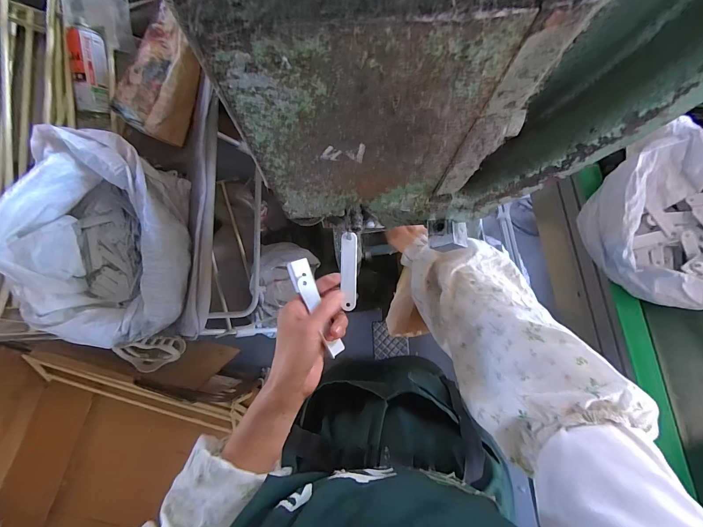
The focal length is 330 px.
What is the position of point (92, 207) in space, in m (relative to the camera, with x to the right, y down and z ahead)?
(-0.531, -0.113, 0.668)

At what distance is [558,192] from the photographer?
67.9 centimetres

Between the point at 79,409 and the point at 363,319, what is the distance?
1.115m

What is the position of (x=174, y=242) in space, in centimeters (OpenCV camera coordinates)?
(-31.3, -3.6, 57.6)

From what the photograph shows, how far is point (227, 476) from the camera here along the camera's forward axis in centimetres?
29.1

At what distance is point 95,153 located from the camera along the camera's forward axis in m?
0.575

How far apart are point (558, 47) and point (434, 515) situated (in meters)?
0.232

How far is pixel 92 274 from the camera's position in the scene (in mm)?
665

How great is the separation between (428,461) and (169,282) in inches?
19.89

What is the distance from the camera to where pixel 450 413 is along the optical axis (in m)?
0.442

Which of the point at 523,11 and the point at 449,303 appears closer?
the point at 523,11

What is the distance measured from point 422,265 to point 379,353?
90.6 cm

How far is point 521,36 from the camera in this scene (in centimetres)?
8.3

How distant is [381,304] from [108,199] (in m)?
0.906

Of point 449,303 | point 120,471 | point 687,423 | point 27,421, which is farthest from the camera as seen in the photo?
point 120,471

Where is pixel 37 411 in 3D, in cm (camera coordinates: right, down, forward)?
(-111.8, 52.8, 113.9)

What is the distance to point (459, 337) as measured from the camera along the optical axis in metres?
0.378

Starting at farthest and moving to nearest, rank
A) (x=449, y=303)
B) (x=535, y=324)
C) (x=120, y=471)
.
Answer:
1. (x=120, y=471)
2. (x=449, y=303)
3. (x=535, y=324)

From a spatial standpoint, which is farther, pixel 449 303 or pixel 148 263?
pixel 148 263

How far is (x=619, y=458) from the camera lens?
213mm

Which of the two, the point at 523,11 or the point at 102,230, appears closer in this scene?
the point at 523,11

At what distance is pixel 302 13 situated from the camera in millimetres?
75

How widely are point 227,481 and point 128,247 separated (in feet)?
1.834
